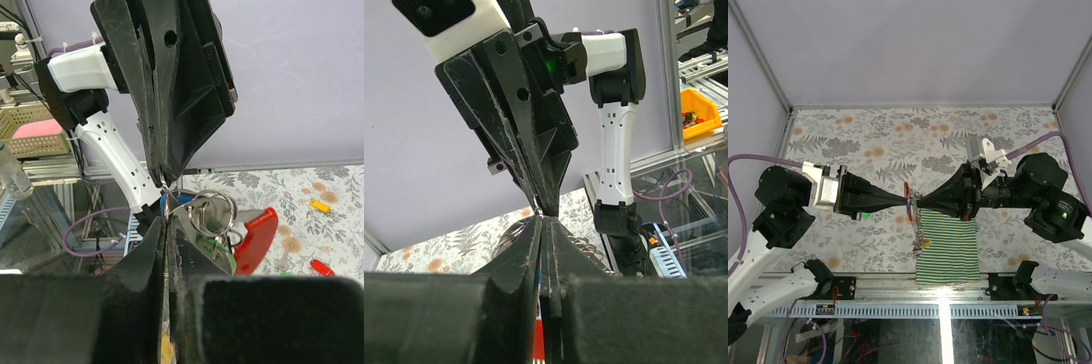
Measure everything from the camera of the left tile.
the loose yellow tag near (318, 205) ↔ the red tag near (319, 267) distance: 17.3 cm.
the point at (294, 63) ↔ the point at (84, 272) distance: 66.9 cm.
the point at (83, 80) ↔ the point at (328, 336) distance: 45.4 cm.
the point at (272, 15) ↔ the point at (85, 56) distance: 43.8 cm.
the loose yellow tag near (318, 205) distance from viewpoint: 71.4 cm.
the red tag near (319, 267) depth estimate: 59.4 cm.
